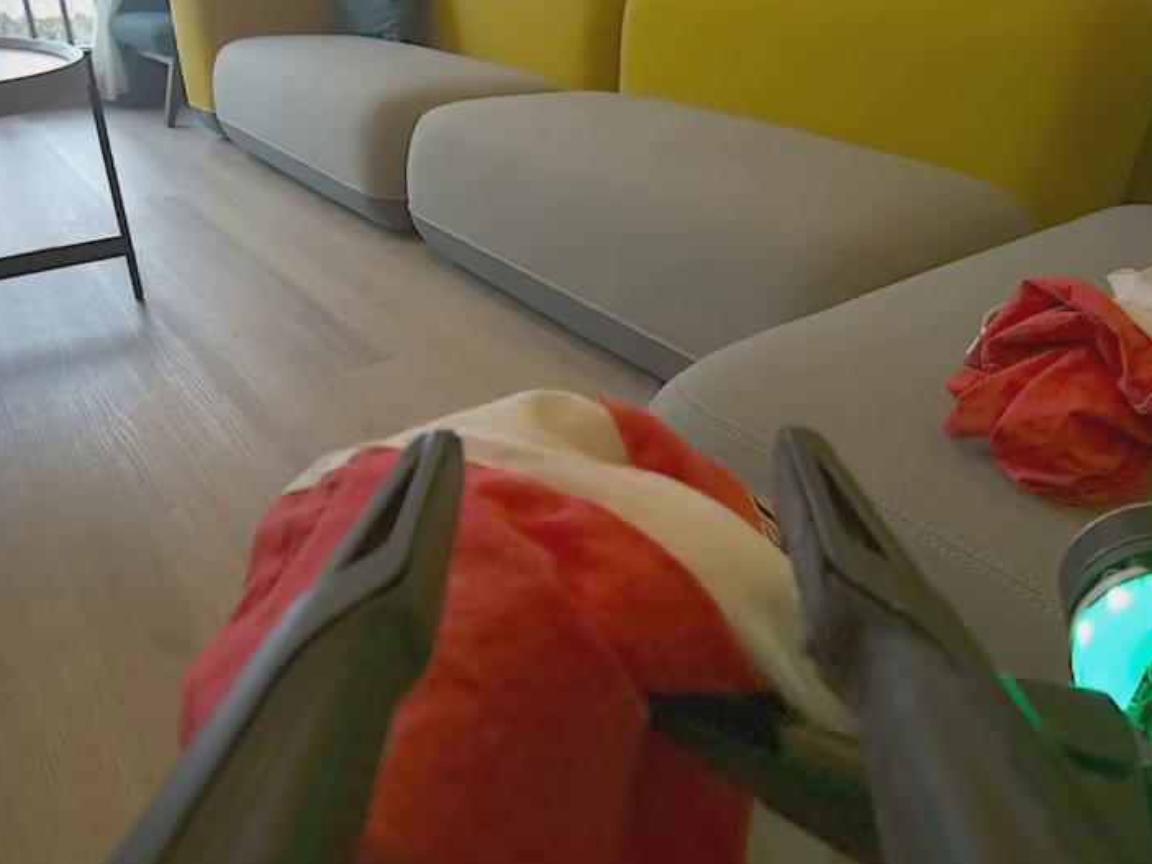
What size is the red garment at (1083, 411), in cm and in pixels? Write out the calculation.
Physical span ≈ 13.3 cm
Edge pixels: (984, 325), (1150, 469)
Apparent span = √((1150 - 984)² + (469 - 325)²) = 220 px
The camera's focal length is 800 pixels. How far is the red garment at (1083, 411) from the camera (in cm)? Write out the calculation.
Distance = focal length × physical span / apparent span = 800 × 13.3 / 220 = 48.4 cm
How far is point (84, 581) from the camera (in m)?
0.868
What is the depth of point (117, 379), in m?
1.234
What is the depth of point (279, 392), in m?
1.238
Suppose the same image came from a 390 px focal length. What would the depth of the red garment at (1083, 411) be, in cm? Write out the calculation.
Distance = focal length × physical span / apparent span = 390 × 13.3 / 220 = 23.6 cm
